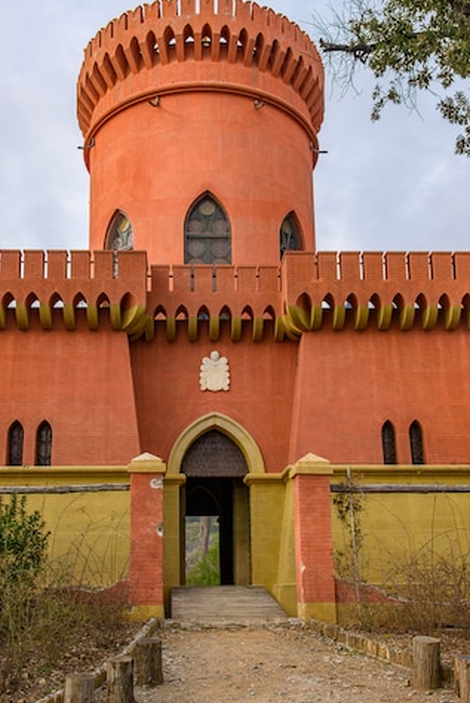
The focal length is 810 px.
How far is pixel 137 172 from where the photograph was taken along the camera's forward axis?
1798cm

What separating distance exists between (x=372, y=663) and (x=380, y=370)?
25.0ft

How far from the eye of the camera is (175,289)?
51.9 ft

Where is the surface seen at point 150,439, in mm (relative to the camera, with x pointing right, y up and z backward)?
(-1613, -1684, -15401)

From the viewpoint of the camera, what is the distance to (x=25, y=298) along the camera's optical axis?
14.9 metres

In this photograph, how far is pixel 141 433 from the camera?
1539 centimetres

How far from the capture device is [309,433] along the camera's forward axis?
1484 centimetres

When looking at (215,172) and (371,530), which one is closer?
(371,530)

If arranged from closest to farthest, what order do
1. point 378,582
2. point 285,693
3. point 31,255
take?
point 285,693, point 378,582, point 31,255

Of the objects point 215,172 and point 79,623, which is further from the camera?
point 215,172

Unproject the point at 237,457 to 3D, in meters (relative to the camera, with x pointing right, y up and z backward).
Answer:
(0.06, -2.06, -15.73)

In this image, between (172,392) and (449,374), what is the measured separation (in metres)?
5.31

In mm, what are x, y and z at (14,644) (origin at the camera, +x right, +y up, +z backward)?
(-1974, -2617, -7114)

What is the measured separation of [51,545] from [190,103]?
10.2m

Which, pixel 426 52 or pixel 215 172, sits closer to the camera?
pixel 426 52

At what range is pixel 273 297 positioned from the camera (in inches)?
627

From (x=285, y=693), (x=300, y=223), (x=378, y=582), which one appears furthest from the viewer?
(x=300, y=223)

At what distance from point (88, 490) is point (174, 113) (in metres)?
9.10

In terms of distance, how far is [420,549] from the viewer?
12.7m

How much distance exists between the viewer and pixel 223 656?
9298 mm

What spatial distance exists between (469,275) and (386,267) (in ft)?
5.22

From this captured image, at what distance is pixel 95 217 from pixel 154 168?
208 centimetres

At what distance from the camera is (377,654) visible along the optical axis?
8792 millimetres
